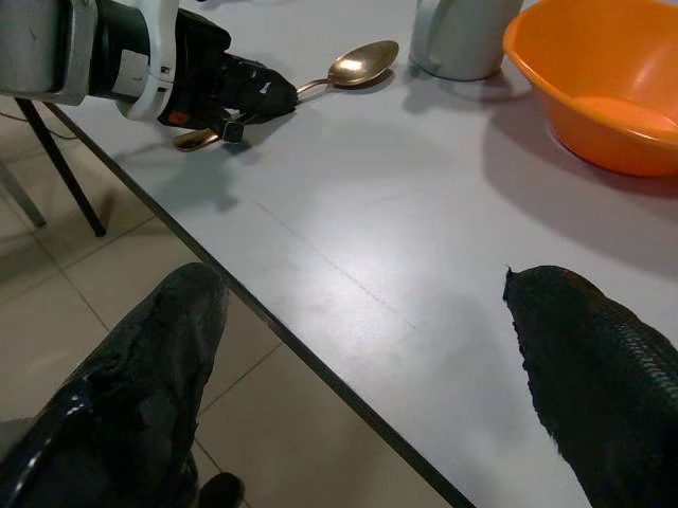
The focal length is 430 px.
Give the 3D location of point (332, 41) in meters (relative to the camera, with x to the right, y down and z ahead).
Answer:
(-0.006, -0.182, 0.374)

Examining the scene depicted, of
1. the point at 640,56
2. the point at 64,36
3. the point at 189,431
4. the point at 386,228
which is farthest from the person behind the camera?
the point at 640,56

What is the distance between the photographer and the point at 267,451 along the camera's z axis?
0.814m

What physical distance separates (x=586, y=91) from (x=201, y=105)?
28.1cm

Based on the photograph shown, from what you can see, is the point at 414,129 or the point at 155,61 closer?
the point at 155,61

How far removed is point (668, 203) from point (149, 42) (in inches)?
12.04

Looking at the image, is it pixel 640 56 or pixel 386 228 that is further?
pixel 640 56

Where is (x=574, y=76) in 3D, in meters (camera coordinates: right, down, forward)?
(0.177, -0.130, 0.319)

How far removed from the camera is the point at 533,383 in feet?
0.288

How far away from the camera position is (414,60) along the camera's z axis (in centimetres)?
34.8

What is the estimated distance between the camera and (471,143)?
0.952ft

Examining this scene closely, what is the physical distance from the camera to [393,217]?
25.0 cm

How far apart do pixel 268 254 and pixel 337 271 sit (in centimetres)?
3.9

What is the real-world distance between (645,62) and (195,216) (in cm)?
33.4

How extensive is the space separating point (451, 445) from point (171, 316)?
0.451 feet

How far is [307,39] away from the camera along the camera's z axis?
0.377 m

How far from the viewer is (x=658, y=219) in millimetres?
247

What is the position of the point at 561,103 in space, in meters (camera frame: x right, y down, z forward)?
(0.127, -0.083, 0.241)

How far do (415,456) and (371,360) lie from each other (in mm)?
44

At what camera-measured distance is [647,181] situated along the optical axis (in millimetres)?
267

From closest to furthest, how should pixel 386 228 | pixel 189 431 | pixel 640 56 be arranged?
pixel 189 431
pixel 386 228
pixel 640 56

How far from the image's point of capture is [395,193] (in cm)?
26.2

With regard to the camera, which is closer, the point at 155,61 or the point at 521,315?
the point at 521,315
